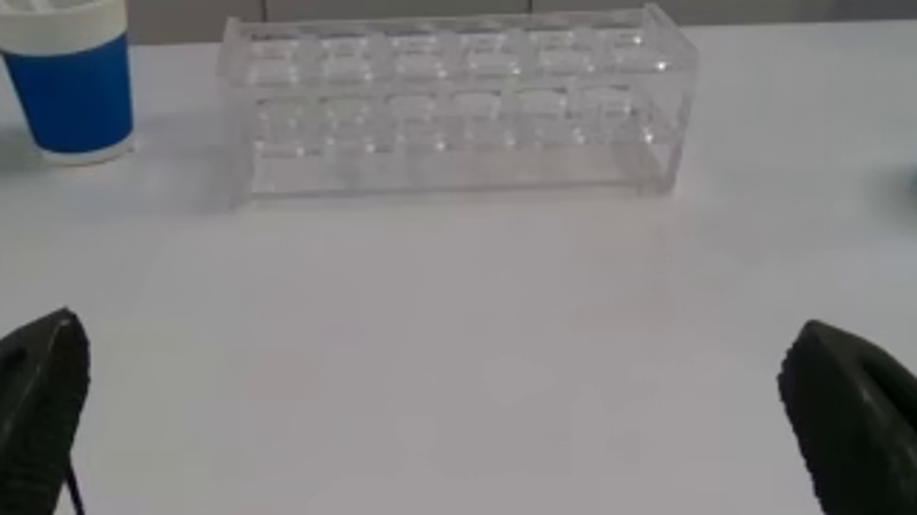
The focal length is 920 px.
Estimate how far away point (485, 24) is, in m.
0.50
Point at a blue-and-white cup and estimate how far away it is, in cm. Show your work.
Position in the image: (60, 43)
Endpoints: (6, 70), (128, 63)
Apparent size = sqrt((128 - 6)^2 + (70 - 63)^2) = 122 px
Actual size: about 6.5 cm
Distance = focal length * actual size / apparent size = 920 * 6.5 / 122 = 49.0 cm
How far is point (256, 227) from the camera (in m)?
0.47
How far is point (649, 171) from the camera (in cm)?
48.7
